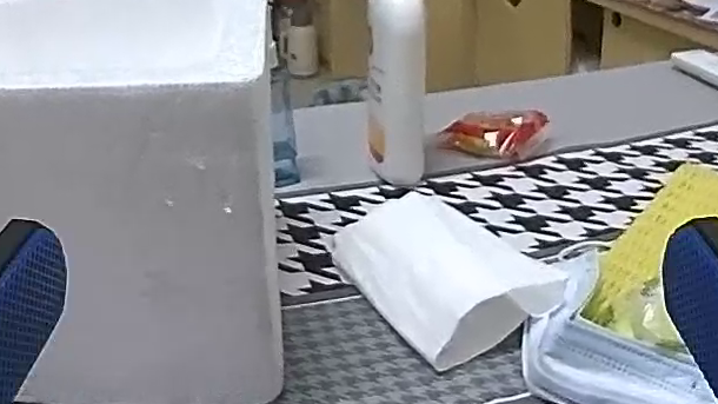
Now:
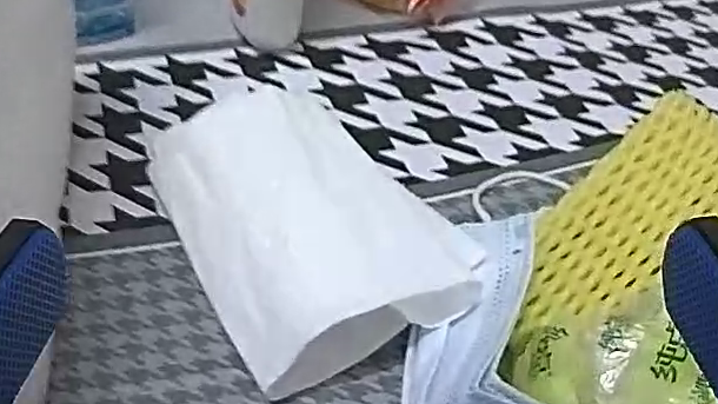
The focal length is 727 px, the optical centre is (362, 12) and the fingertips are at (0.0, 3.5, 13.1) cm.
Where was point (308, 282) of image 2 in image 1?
[453, 283]
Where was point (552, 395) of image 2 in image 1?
[616, 328]
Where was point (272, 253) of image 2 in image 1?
[428, 272]
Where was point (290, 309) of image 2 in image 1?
[443, 301]
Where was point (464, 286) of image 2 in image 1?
[556, 284]
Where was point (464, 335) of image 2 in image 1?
[558, 314]
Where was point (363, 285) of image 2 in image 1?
[490, 284]
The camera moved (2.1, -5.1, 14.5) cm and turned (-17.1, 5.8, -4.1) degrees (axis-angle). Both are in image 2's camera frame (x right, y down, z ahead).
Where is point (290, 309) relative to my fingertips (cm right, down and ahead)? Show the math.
In image 1: (443, 301)
Lens distortion: significant, but it mostly cancels in the depth
Without the rotation = (443, 301) rotated by (17.1, -5.8, 4.1) degrees = (354, 72)
Shift in y = 72 - 309 = -237 px
Pixels from centre = 72 - 12 = 60 px
Depth = (focal length * move down - pixels from centre * move ahead) / shift = (727 * (-5.1) - 60 * 14.5) / (-237) = (-3707.7 - 870) / (-237) = -4577.7 / (-237) = 19.3 cm
Right of the camera ~ -2.1 cm
Down from the camera ~ 8.4 cm
Offset = (right, down, depth) - fingertips = (-2.1, 8.4, 19.3) - (0.0, 3.5, 13.1) = (-2.1, 4.9, 6.2) cm
Would the fingertips close on that exact spot? no
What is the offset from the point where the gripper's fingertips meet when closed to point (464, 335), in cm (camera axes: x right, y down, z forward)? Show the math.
In image 1: (558, 314)
Lens distortion: significant, but it mostly cancels in the depth
Without the rotation = (558, 314) rotated by (17.1, -5.8, 4.1) degrees = (457, 87)
Shift in y = 87 - 335 = -248 px
Pixels from centre = 87 - 12 = 75 px
Depth = (focal length * move down - pixels from centre * move ahead) / shift = (727 * (-5.1) - 75 * 14.5) / (-248) = (-3707.7 - 1087.5) / (-248) = -4795.2 / (-248) = 19.3 cm
Right of the camera ~ 2.9 cm
Down from the camera ~ 9.3 cm
Offset = (right, down, depth) - fingertips = (2.9, 9.3, 19.3) - (0.0, 3.5, 13.1) = (2.9, 5.8, 6.2) cm
Would the fingertips close on that exact spot? no
